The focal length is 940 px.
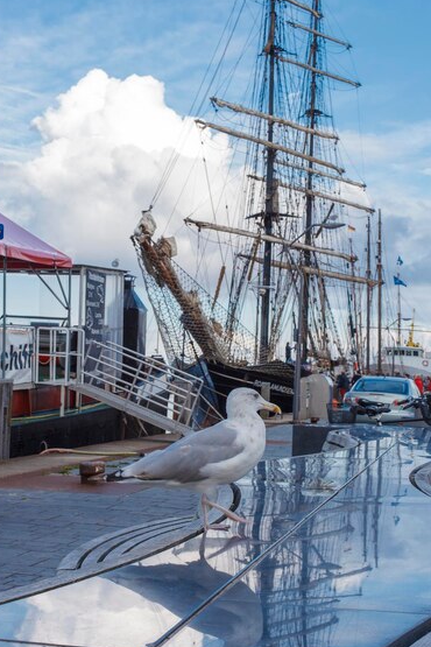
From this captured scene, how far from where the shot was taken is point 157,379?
20.5 meters

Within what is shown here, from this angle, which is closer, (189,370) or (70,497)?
(70,497)

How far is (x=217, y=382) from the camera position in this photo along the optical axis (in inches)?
1496

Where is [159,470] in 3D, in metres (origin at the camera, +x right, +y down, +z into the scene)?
(-0.37, 0.96, 6.13)

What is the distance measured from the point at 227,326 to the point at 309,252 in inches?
809

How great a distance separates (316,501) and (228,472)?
2.03 m

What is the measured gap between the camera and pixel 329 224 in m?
29.1

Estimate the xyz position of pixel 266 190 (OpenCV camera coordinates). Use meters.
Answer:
(2.91, -7.62, 54.19)

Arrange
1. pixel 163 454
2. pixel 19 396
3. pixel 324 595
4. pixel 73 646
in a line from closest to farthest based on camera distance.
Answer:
pixel 73 646
pixel 324 595
pixel 163 454
pixel 19 396

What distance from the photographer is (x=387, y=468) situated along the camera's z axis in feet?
34.7

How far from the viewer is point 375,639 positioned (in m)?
3.95

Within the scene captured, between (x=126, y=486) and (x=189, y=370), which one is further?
(x=189, y=370)

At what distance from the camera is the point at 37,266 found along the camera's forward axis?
19243 millimetres

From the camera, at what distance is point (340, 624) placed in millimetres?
4198

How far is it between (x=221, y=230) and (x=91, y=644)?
48846 millimetres

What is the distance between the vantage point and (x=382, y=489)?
345 inches

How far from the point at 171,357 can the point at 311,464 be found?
26471 millimetres

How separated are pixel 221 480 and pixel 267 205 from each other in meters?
48.8

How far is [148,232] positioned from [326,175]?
35143 mm

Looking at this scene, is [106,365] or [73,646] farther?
[106,365]

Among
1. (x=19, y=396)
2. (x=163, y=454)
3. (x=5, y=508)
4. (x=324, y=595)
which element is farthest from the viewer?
(x=19, y=396)

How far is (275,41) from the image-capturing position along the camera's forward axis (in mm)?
56938

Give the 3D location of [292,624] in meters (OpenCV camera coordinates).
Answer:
(0.35, 1.35, 4.21)
